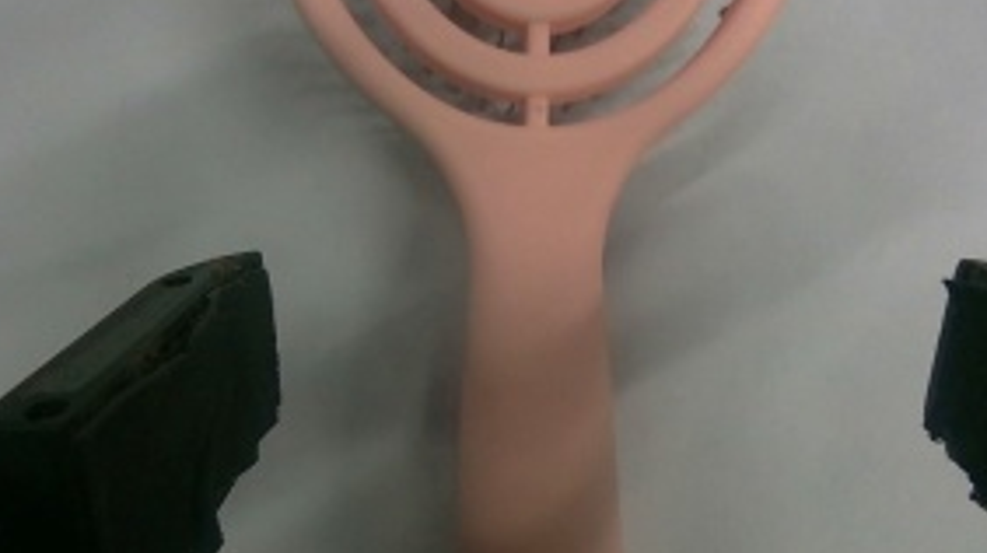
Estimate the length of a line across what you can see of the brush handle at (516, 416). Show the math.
Physical size ≈ 2.1 cm
Edge pixels: (463, 416), (610, 416)
Size in pixels = 610 - 463 = 147 px
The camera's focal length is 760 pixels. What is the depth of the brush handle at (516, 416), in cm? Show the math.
Depth = focal length × physical size / size in pixels = 760 × 2.1 / 147 = 10.9 cm
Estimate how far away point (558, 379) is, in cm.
10.8
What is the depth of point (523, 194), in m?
0.11
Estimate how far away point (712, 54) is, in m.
0.11
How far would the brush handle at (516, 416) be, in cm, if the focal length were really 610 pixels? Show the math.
Depth = focal length × physical size / size in pixels = 610 × 2.1 / 147 = 8.7 cm
